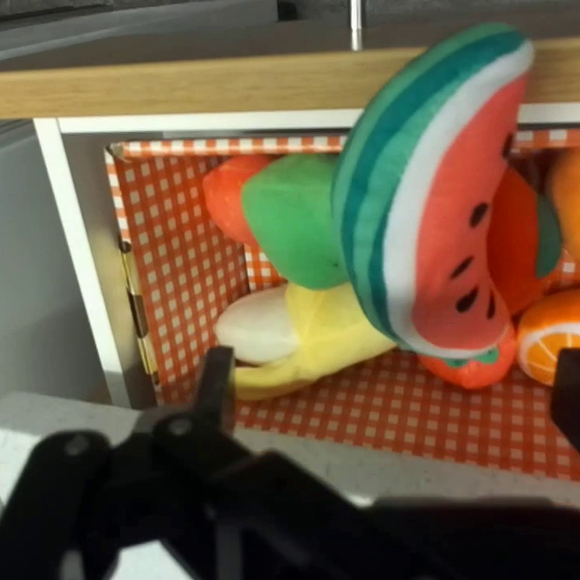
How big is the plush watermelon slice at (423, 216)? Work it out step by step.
Actual size ≈ 10.1 cm
Edge pixels: (412, 349), (439, 43)
Size in pixels = √((439 - 412)² + (349 - 43)²) = 307 px
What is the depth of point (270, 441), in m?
0.27
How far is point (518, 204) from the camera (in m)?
0.25
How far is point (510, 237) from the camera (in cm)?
24.4
